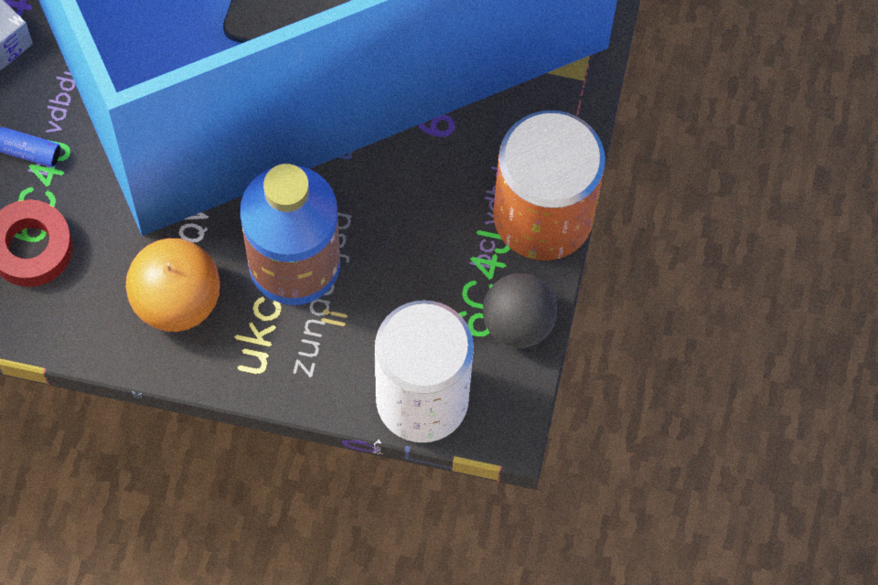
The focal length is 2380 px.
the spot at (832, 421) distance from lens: 7.8 ft
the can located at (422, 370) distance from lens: 5.2 ft
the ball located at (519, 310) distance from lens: 5.5 ft
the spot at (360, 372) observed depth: 5.6 ft
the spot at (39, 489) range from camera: 7.7 ft
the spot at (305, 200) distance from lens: 5.3 ft
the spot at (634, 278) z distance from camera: 8.0 ft
